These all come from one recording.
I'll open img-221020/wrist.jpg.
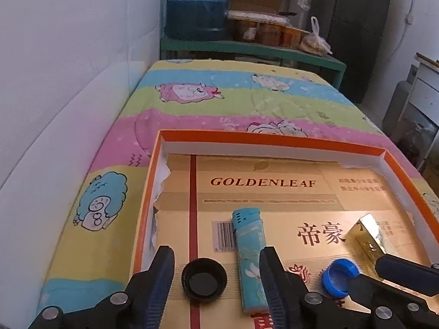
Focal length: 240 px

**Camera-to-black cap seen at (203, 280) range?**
0.153 m

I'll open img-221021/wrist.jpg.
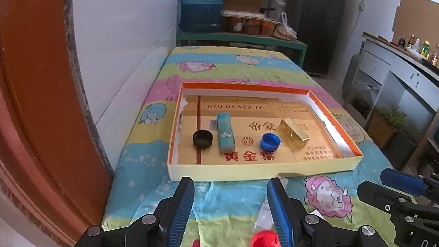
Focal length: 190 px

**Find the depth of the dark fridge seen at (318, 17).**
1.760 m

